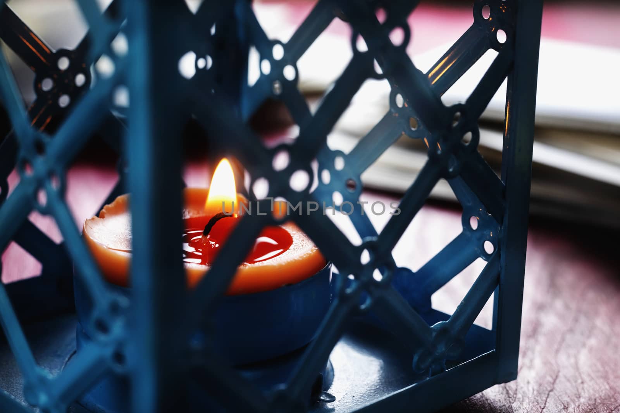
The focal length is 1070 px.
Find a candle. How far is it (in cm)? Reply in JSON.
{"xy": [206, 244], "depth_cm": 16.6}
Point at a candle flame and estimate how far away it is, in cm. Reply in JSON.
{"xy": [222, 190], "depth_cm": 17.5}
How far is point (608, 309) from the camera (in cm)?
22.8
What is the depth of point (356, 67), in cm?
14.4
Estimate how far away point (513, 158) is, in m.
0.170
